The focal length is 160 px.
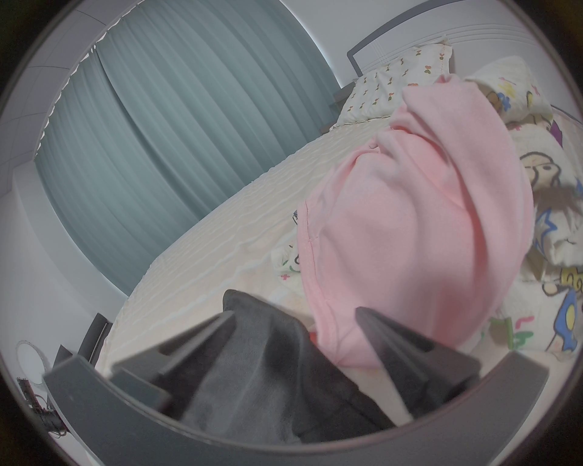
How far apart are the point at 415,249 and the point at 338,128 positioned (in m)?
0.968

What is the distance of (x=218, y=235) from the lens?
0.428 metres

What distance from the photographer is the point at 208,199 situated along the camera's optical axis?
4.029 feet

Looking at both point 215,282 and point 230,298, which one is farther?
point 215,282

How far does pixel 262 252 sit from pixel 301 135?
49.34 inches

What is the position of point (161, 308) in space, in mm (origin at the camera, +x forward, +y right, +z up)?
(282, -303, -175)

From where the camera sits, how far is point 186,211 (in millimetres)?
1214

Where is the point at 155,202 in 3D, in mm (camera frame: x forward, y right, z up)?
(1108, -1193, 274)

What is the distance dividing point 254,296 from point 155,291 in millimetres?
497

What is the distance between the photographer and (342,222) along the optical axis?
8.9 centimetres

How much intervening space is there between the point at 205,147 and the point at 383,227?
136.8 cm

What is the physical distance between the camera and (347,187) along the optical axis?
10.1 centimetres

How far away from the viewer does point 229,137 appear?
1.043 m

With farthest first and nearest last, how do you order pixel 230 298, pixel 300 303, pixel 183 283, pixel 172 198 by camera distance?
1. pixel 172 198
2. pixel 183 283
3. pixel 230 298
4. pixel 300 303

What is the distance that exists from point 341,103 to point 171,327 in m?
1.563

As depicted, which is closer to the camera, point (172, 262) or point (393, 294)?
point (393, 294)

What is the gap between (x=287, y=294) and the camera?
0.144 metres

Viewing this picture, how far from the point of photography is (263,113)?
1019mm

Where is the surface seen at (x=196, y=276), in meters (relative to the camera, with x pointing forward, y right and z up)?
(0.298, -0.202, -0.093)

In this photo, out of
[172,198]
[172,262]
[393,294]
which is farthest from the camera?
[172,198]

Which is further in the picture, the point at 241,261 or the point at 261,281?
the point at 241,261

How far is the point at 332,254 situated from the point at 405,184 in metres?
0.053

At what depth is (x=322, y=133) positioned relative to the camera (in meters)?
1.217
